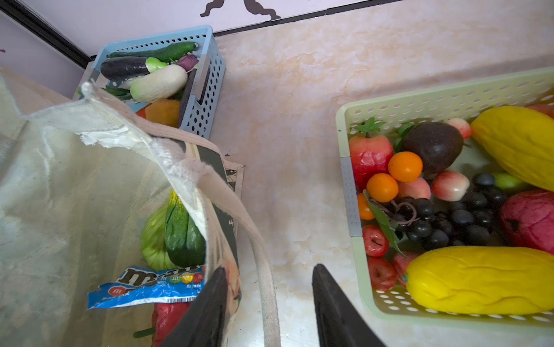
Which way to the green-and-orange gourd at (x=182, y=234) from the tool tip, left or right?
left
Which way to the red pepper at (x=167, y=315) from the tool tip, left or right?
left
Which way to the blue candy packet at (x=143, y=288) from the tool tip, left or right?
left
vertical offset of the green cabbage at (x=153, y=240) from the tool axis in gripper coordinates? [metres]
0.107 m down
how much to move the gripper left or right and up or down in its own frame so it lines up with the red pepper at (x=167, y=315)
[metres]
0.106 m to the left and 0.138 m down
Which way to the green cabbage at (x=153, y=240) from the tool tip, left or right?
left
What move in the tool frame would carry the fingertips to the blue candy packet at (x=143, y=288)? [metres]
0.126 m to the left, 0.107 m down and 0.064 m forward
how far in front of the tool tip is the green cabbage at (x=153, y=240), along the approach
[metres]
0.123 m
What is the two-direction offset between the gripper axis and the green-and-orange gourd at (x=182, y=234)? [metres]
0.105 m to the left and 0.092 m down
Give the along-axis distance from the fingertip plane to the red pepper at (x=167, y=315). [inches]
2.2 in
